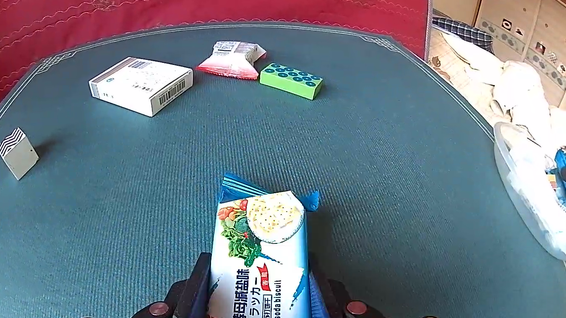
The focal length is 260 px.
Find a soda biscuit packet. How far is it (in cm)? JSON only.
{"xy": [262, 275], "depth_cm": 10.3}
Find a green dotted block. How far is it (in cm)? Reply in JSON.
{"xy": [292, 80], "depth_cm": 24.0}
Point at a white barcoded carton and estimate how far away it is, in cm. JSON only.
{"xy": [141, 86], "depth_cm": 20.7}
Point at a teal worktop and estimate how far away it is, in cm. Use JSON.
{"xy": [90, 233], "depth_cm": 13.8}
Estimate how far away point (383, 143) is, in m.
0.214
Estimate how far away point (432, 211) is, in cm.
16.9
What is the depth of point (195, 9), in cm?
45.1
